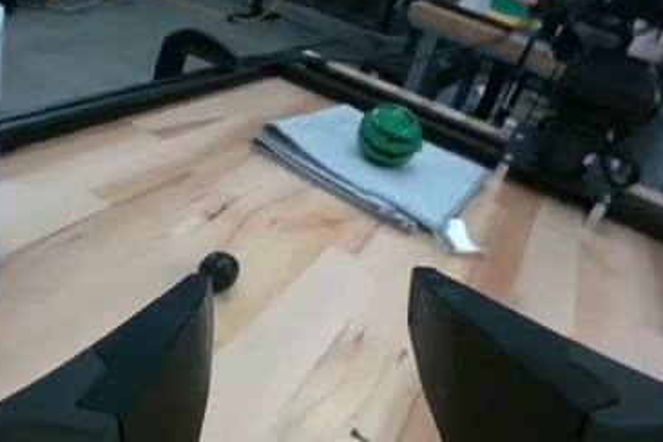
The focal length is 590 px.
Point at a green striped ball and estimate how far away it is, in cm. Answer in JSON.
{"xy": [390, 127], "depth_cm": 55.2}
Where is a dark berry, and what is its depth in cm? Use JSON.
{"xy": [225, 270], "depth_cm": 34.5}
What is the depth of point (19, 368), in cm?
26.7
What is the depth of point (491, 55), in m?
1.814
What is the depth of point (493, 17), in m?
2.003
